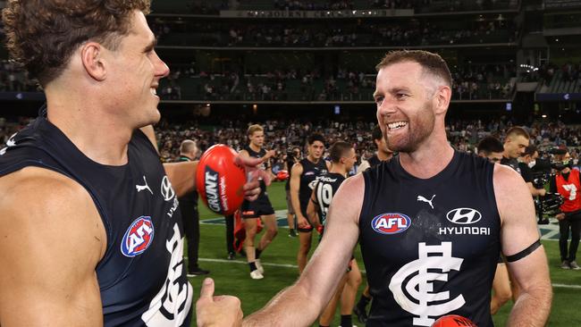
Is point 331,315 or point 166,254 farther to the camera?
point 331,315

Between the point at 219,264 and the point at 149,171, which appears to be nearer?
the point at 149,171

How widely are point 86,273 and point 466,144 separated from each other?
107 ft

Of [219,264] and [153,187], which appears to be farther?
[219,264]

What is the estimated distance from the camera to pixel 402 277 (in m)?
2.93

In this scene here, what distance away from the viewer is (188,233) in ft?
29.6

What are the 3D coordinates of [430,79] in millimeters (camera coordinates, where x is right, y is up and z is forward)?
(753, 450, 3090)

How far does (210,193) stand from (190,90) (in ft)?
133

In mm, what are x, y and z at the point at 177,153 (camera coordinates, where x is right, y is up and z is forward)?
(-6343, 577, 32219)

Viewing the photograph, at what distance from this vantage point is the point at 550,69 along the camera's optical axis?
135 feet

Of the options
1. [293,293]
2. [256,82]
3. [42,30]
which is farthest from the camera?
[256,82]

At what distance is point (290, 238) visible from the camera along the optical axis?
12492 millimetres

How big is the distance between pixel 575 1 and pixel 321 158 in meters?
38.4

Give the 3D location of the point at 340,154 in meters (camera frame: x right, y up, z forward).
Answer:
(0.64, 0.12, 7.37)

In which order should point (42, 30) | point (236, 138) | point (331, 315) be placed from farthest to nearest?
point (236, 138) > point (331, 315) > point (42, 30)

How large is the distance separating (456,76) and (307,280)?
43728mm

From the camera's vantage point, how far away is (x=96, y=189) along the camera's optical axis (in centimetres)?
203

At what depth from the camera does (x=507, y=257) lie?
2881 mm

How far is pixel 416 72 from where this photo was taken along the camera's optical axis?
3068 millimetres

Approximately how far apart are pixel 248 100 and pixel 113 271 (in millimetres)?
40135

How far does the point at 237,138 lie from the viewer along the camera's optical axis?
1470 inches

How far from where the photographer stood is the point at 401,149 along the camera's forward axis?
3074 mm

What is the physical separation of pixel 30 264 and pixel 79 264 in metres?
0.16
